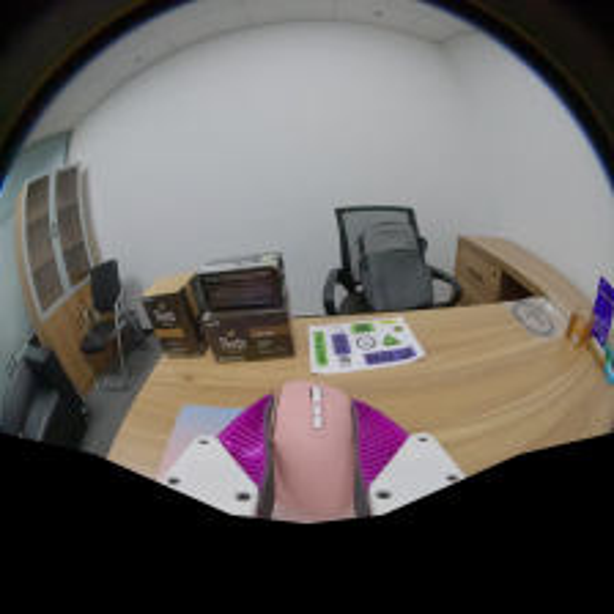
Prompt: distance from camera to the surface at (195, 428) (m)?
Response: 0.29 m

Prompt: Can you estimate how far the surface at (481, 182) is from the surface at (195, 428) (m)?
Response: 2.08 m

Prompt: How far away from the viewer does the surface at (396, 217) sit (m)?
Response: 1.11 m

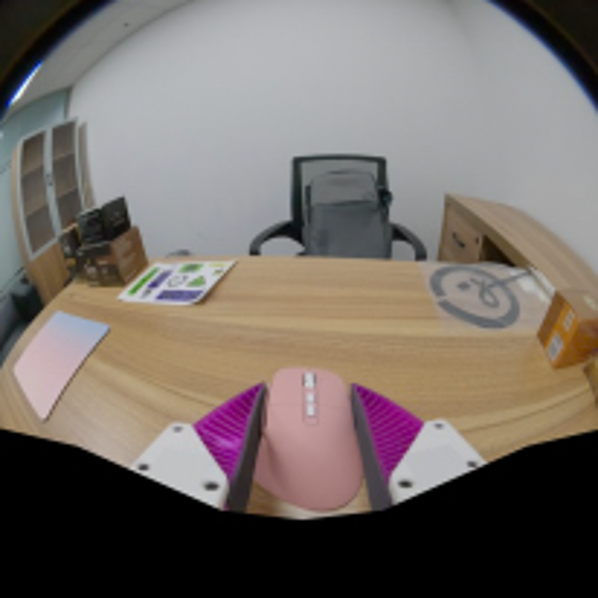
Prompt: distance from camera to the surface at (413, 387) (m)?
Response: 0.21 m

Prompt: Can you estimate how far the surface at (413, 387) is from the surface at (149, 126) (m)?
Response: 2.09 m

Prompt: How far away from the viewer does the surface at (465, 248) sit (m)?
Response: 0.79 m

